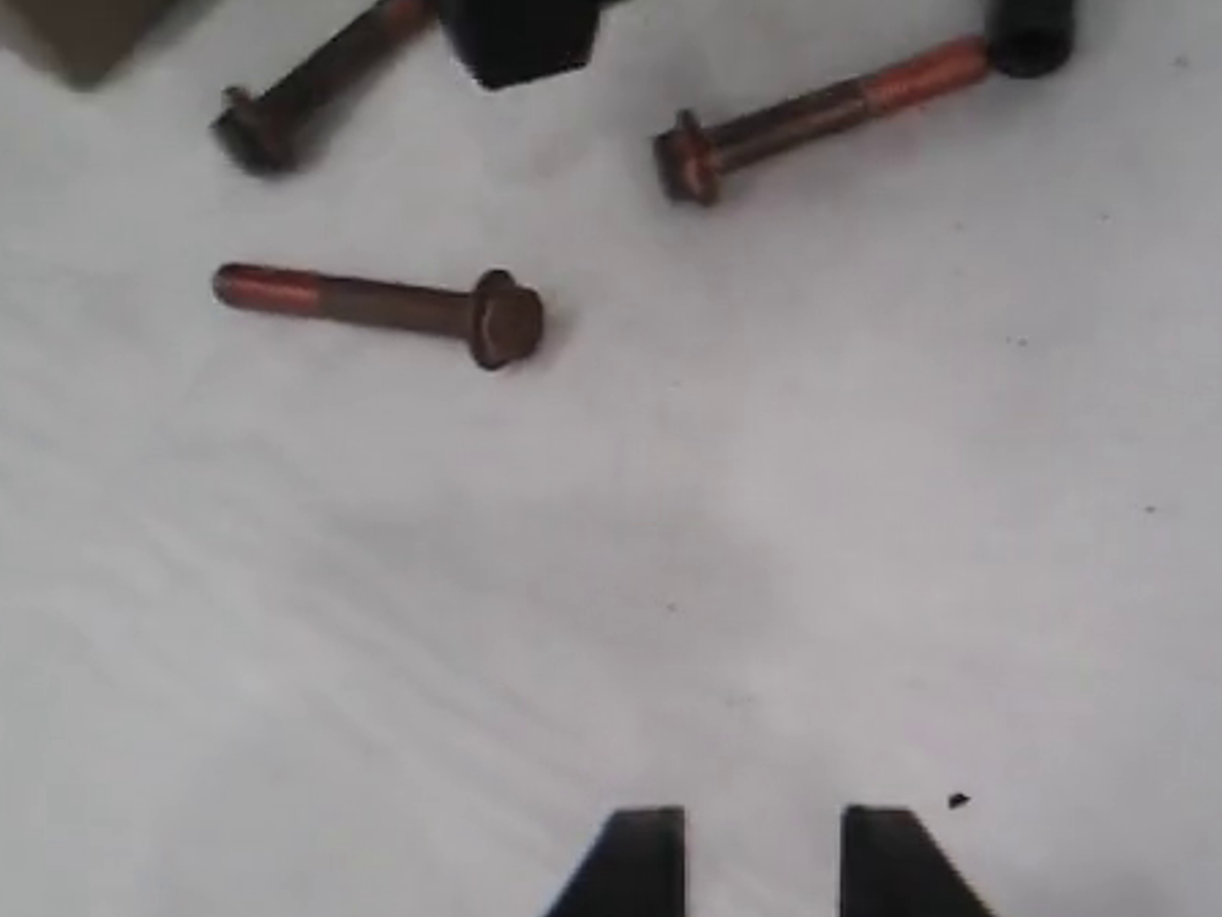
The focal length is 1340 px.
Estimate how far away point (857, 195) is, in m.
0.283
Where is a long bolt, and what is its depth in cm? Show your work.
Position in the image: (699, 156)
Edges: (661, 174), (959, 38)
Size in pixels = √((959 − 661)² + (174 − 38)²) = 328 px
Real size ≈ 7.0 cm
Distance = focal length × real size / size in pixels = 1340 × 7.0 / 328 = 28.6 cm
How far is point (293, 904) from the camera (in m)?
0.246
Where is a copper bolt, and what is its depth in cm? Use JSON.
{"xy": [257, 129], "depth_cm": 29.4}
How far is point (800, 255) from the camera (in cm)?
27.9
